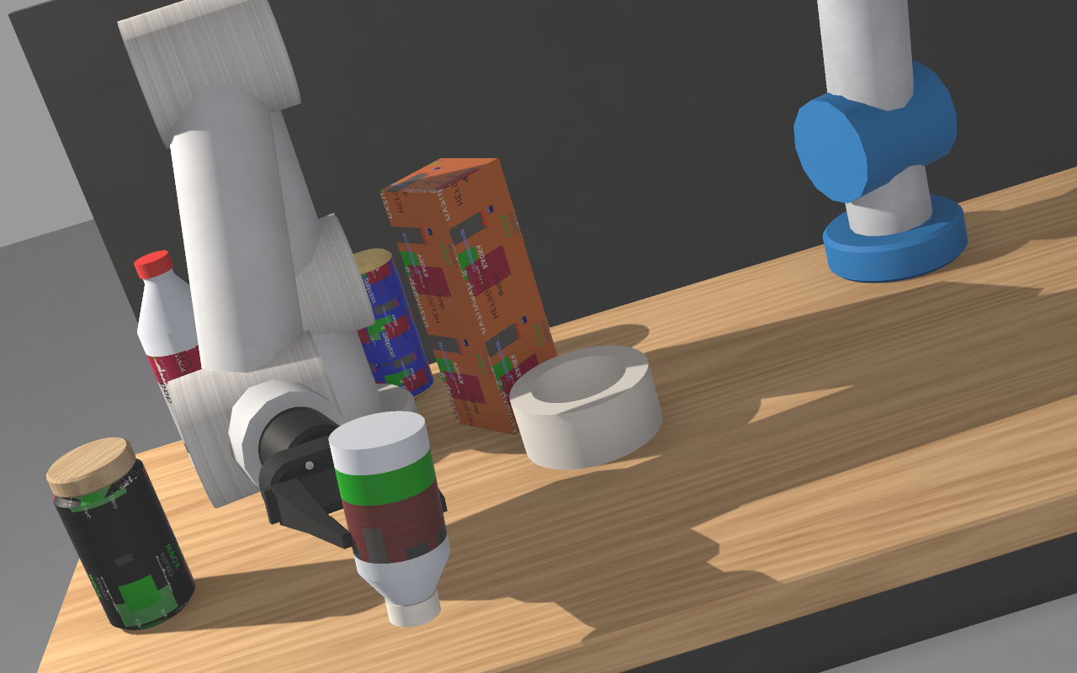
Compute the depth of the spot at (x=708, y=171) in camera coordinates. (Unit: millimetres) A rough figure will do. Answer in a sentence. The depth is 1599 mm.
What distance separates the can seen at (x=392, y=327) from the camera, in millimetres? A rough figure will do. Answer in a sentence. The depth is 1224 mm.
Which lies at a shorter distance from the camera: the spot at (x=460, y=381) or the bottle seen at (x=393, y=511)? Answer in a sentence. Pretty sure it's the bottle seen at (x=393, y=511).
quick q: the jar seen at (x=121, y=533) under 400 mm from the cam? Yes or no? no
Nearer to camera: the spot at (x=896, y=244), or the spot at (x=928, y=390)? Answer in a sentence. That would be the spot at (x=928, y=390).
